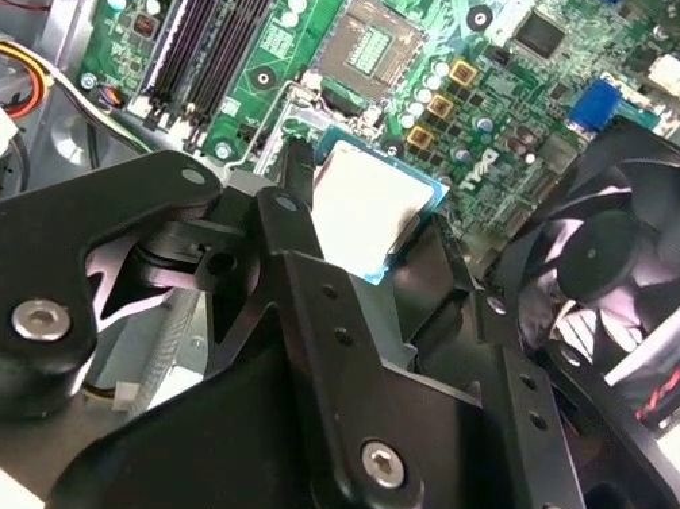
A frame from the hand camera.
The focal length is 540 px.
The direct distance between the cpu at x=369, y=208 and the black fan at x=622, y=257 works out to 9.9 centimeters.
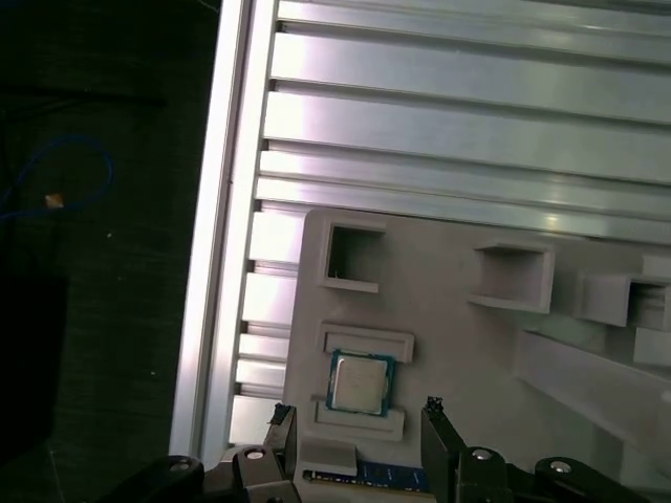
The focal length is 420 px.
The direct distance between the cpu at x=361, y=381 and the spot at pixel x=160, y=362 works out to 101.0 centimeters.
